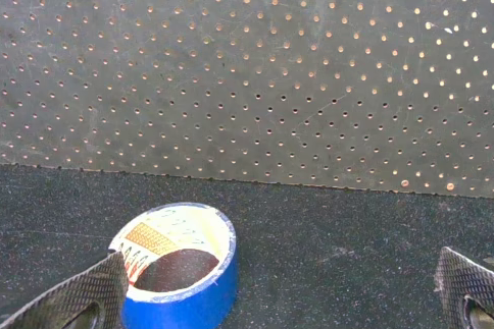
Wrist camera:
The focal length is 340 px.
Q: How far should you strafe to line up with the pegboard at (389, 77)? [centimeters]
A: 10.0 right
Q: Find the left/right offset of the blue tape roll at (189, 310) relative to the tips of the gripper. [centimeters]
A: 5.9 left
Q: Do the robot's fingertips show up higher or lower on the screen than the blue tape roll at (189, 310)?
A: higher
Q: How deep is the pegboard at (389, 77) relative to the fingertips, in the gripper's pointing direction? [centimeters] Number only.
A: 25.2
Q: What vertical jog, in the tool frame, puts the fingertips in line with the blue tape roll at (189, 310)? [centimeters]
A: 11.1 down
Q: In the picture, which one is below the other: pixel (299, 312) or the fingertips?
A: pixel (299, 312)
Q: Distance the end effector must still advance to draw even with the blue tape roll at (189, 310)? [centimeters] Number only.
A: 6.1
